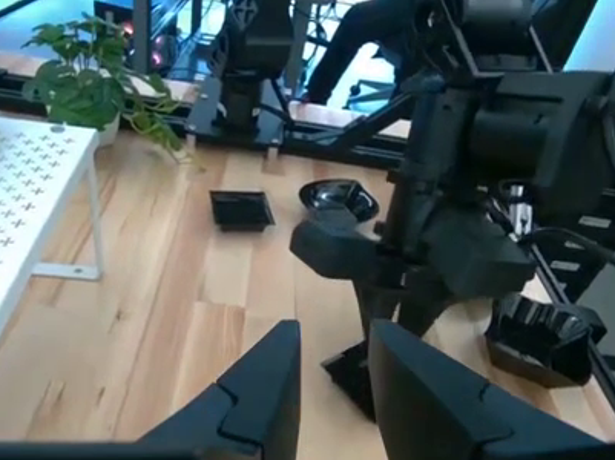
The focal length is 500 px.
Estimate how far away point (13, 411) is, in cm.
32.8
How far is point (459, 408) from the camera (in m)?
0.067
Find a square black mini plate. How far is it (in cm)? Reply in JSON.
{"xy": [240, 207], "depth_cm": 53.6}
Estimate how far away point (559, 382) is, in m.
0.414
